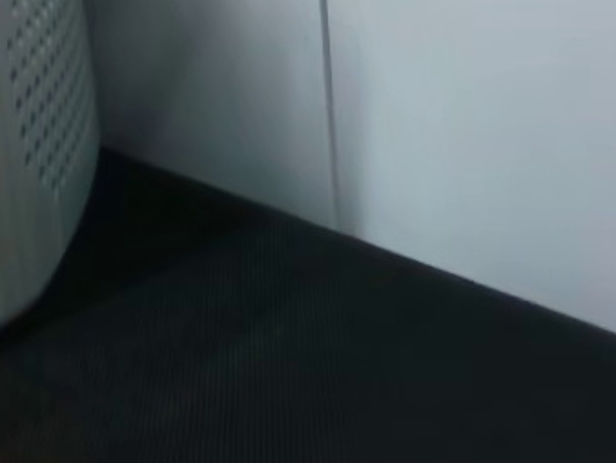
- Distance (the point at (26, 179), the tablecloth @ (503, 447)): 18.7 cm
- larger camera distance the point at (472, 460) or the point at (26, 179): The point at (26, 179)
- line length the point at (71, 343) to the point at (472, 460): 15.0 cm
